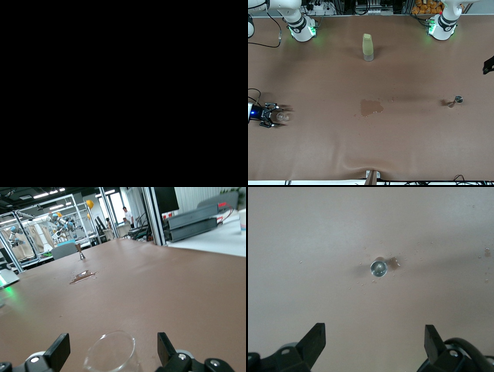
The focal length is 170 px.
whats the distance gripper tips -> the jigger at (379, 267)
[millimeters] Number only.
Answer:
343
